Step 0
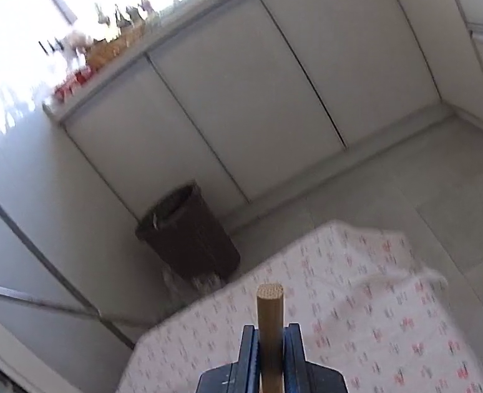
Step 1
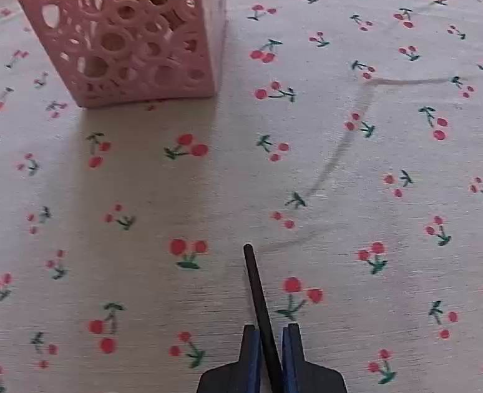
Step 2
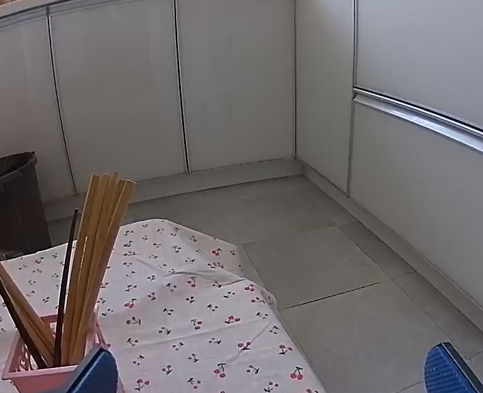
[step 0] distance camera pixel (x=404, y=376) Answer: 37.0 cm.
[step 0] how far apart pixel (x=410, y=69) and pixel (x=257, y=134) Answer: 58.3 cm.
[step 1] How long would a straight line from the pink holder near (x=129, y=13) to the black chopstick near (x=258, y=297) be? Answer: 11.3 cm.
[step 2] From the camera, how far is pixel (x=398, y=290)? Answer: 83.1 cm.
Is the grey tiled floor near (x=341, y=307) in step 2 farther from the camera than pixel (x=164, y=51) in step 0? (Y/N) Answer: N.
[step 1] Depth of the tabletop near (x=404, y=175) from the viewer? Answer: 14.6 cm.
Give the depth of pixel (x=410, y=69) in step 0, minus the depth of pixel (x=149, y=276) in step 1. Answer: 105.2 cm.
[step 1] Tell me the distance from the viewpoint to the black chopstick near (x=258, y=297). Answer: 12.9 cm.
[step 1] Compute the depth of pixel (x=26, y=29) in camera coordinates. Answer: 21.5 cm.
